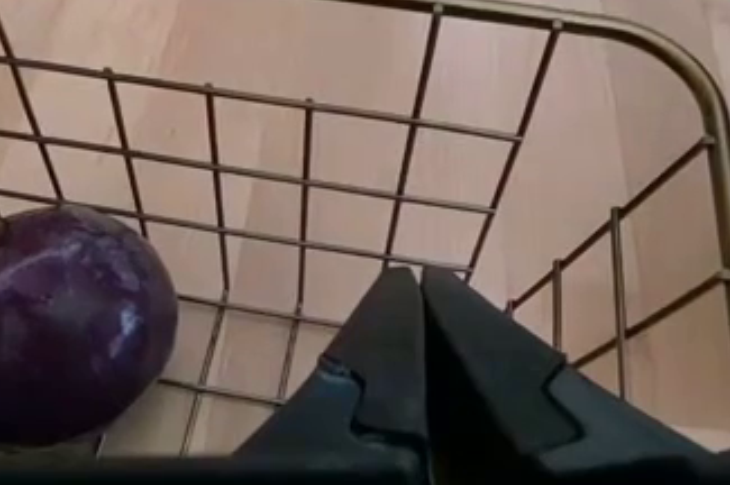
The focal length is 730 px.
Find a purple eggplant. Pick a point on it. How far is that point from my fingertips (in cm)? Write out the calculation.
Where the fingertips would meet: pixel (410, 320), depth ~ 10.9 cm
Purple eggplant: pixel (50, 315), depth ~ 18.5 cm
Ahead = object depth - fingertip depth = 18.5 - 10.9 = 7.6 cm
Right of the fingertips ~ -8.4 cm
Down from the fingertips ~ 1.2 cm
Total distance = sqrt(ahead**2 + right**2 + down**2) = sqrt(7.6**2 + (-8.4)**2 + 1.2**2) = 11.4 cm
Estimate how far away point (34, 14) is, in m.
0.317
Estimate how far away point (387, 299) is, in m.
0.092
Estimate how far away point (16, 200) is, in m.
0.264
